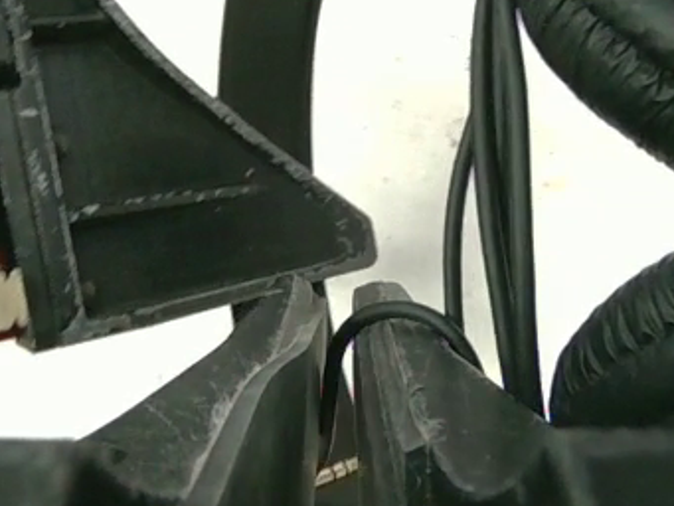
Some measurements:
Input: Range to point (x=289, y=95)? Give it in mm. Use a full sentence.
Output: From the lens, point (x=289, y=95) is about 203mm away.
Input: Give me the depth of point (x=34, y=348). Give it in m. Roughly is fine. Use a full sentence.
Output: In this image, the depth of point (x=34, y=348) is roughly 0.16m.
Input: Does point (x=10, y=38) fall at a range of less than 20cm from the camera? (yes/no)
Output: Yes
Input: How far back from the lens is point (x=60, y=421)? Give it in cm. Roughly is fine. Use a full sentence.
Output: From the viewpoint of this photo, point (x=60, y=421) is 37cm away.
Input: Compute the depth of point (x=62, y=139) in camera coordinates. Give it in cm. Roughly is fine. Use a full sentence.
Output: The distance between the lens and point (x=62, y=139) is 17cm.
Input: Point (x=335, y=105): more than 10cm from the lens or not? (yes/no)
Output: Yes
